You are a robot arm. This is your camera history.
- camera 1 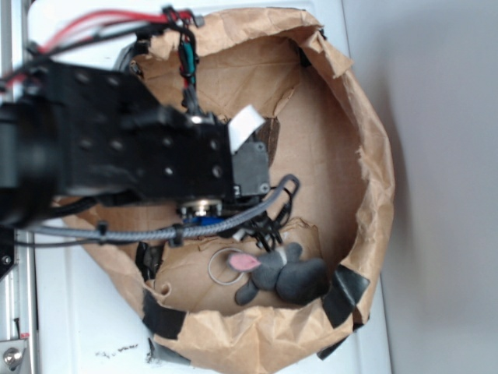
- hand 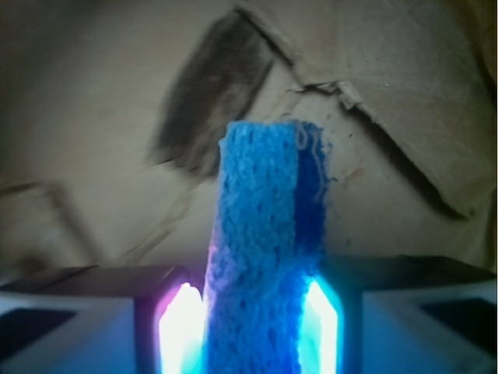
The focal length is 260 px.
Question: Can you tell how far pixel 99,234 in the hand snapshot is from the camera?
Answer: 0.092 metres

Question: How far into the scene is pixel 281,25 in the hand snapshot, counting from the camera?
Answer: 0.088 metres

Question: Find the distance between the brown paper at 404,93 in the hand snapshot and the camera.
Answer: 0.093 metres

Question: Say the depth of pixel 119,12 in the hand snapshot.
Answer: 0.093 metres

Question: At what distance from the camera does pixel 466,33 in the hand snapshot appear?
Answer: 0.092 metres

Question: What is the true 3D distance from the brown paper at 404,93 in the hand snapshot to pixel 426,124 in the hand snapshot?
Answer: 0.015 metres

